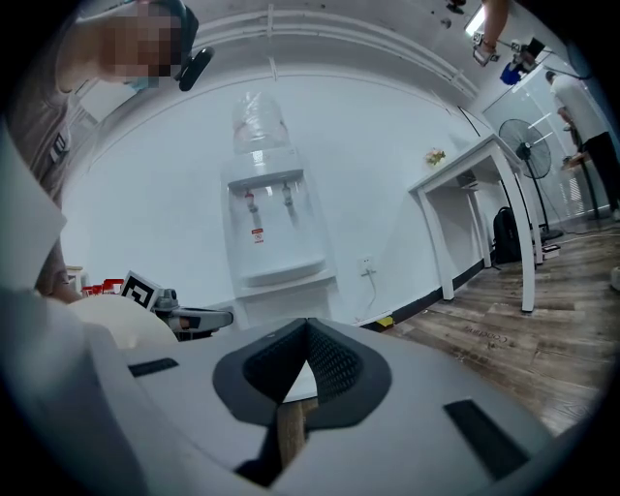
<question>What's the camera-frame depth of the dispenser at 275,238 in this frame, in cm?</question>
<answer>43.1 cm</answer>
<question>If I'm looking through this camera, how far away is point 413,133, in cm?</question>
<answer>94.0 cm</answer>
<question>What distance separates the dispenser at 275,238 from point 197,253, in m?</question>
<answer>0.515 m</answer>
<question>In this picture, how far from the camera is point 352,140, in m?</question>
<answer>0.827 m</answer>
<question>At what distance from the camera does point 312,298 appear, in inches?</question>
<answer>16.8 in</answer>
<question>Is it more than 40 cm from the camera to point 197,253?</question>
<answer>yes</answer>
